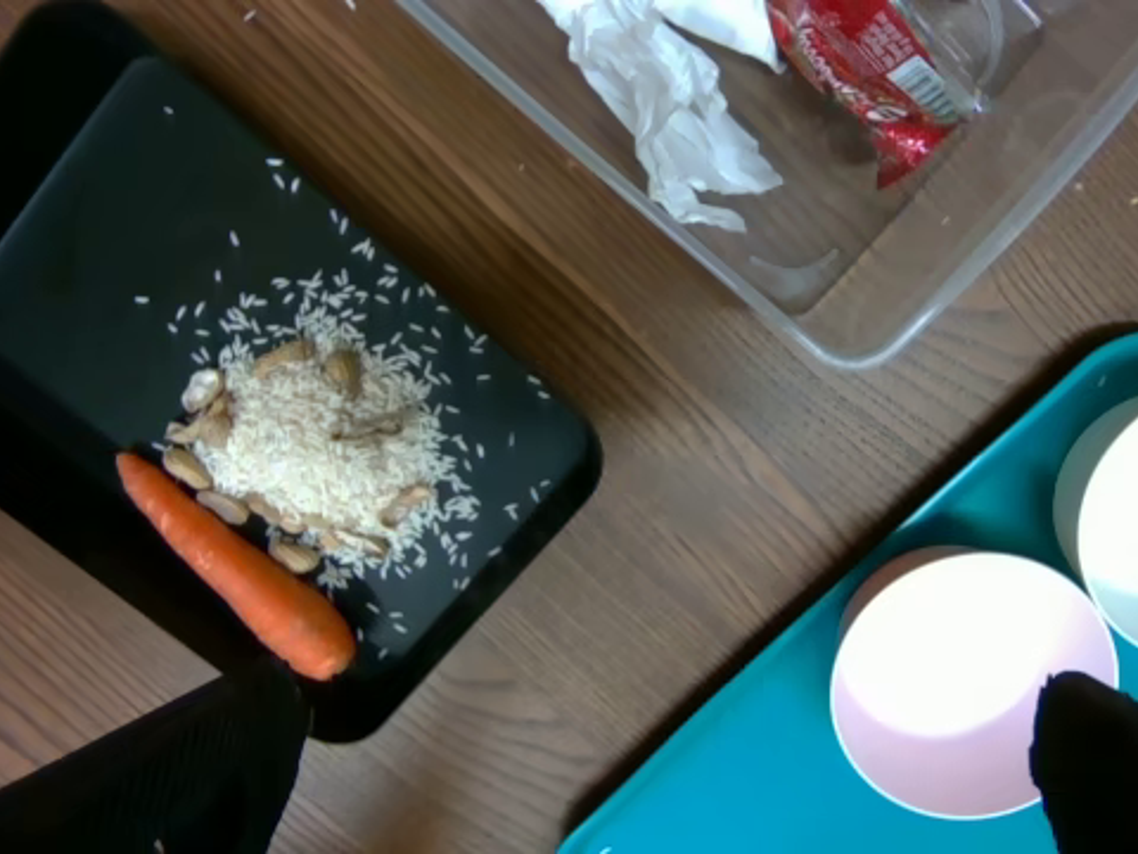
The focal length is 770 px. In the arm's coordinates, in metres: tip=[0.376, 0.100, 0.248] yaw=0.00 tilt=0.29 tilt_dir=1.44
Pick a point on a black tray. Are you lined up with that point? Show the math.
Black tray: pixel (53, 262)
Where the gripper would land: (650, 409)
Gap right in the image ~ -0.253 m
Gap up in the image ~ 0.062 m
Image right, in the arm's axes = (cos(yaw), sin(yaw)) = (cos(0.00), sin(0.00)) = (1.000, 0.000)
Image up, in the arm's axes = (-sin(yaw), cos(yaw)) = (0.000, 1.000)
Move = gap right * image right + gap up * image up = -0.253 * (1.000, 0.000) + 0.062 * (0.000, 1.000) = (-0.253, 0.062) m
Goal = tip + move = (0.376, 0.100) + (-0.253, 0.062) = (0.123, 0.162) m
Distance to move = sqrt((-0.253)**2 + 0.062**2) = 0.260 m
Lined up (within 0.02 m)? 0.260 >= 0.02, so no
